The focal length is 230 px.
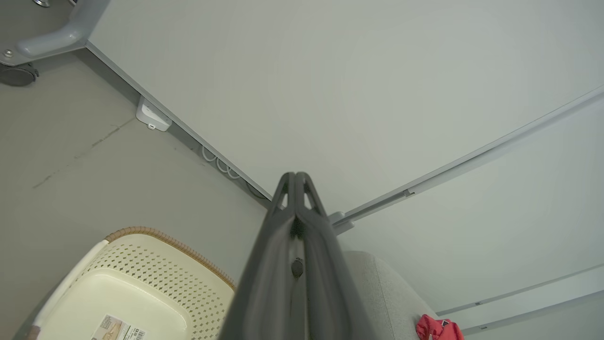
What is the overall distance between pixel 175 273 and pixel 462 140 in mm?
841

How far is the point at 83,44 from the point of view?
1.818 feet

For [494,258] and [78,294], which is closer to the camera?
[78,294]

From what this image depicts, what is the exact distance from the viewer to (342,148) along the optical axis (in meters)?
0.732

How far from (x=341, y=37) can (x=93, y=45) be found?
62.1 cm

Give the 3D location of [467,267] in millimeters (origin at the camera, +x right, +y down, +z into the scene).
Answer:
(829, 525, 1112)

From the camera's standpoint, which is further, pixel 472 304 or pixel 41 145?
pixel 472 304

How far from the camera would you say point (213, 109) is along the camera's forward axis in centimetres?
66.0

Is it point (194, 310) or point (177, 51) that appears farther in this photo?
point (177, 51)

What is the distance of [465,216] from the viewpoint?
90.5 cm

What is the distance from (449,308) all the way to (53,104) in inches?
78.81

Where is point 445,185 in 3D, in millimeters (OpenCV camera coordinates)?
(521, 85, 820)

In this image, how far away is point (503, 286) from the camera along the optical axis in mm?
1211

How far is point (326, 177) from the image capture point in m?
0.804

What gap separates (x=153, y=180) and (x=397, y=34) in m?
0.709

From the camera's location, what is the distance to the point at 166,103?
0.652 m

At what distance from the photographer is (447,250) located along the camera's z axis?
1.037 meters

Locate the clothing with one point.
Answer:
(437, 329)
